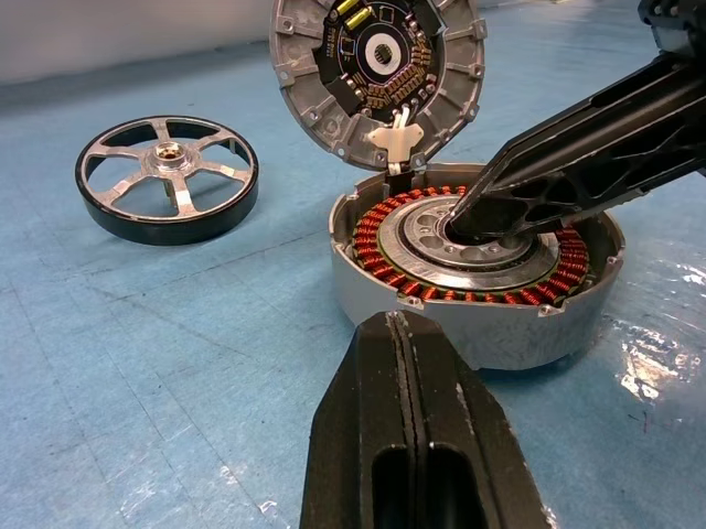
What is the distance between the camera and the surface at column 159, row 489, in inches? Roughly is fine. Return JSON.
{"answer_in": 4}
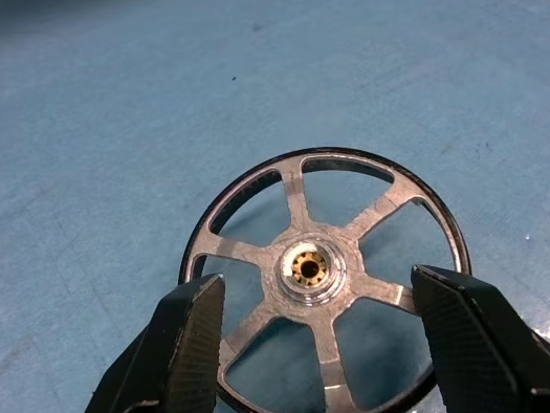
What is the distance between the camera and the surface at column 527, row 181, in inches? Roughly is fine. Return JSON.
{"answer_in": 7}
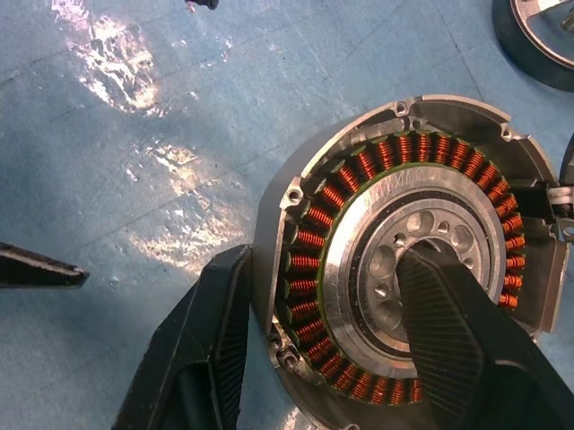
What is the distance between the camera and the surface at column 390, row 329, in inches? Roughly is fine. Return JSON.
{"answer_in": 4}
